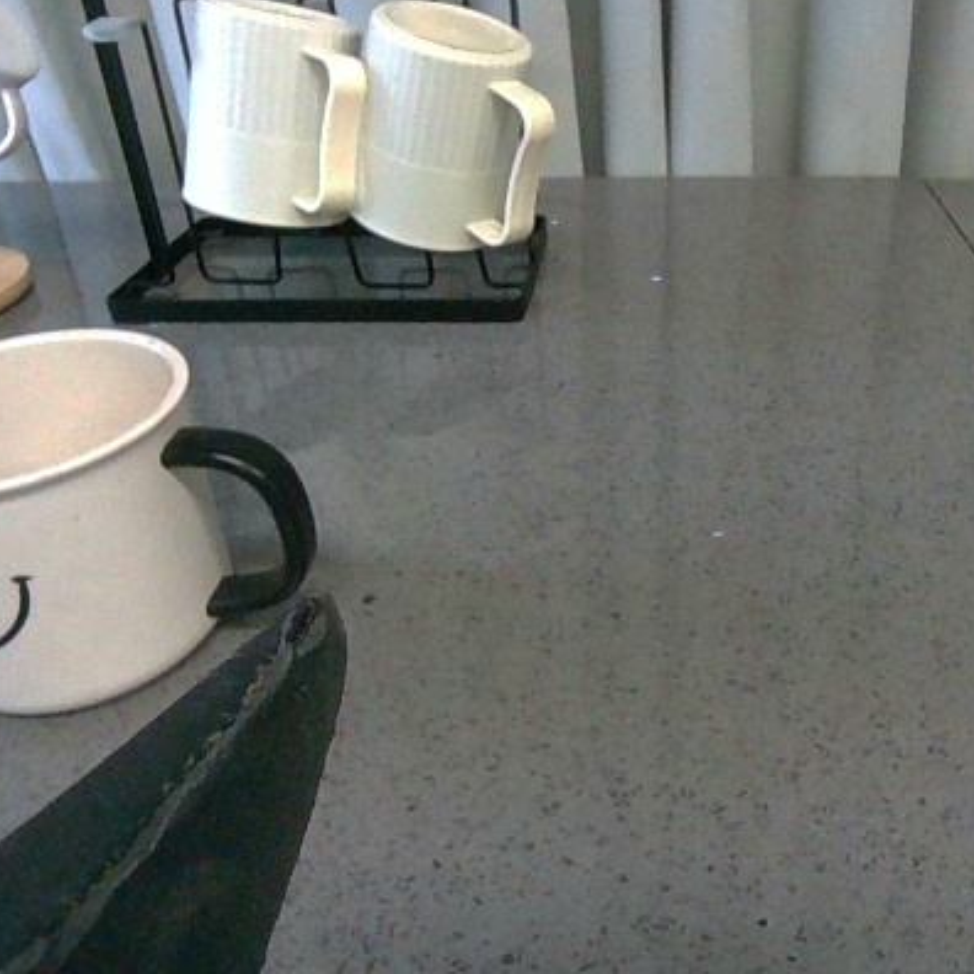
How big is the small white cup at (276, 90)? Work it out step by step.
Actual size ≈ 10.3 cm
Edges: (268, 224), (282, 3)
Size in pixels = sqrt((282 - 268)^2 + (224 - 3)^2) = 221 px
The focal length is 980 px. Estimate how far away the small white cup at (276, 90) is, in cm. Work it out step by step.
Distance from the camera = focal length * actual size / size in pixels = 980 * 10.3 / 221 = 45.7 cm
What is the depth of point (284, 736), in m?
0.09
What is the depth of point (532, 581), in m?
0.34
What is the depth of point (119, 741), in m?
0.28
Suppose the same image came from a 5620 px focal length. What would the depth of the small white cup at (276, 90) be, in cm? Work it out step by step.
Distance from the camera = focal length * actual size / size in pixels = 5620 * 10.3 / 221 = 261.9 cm
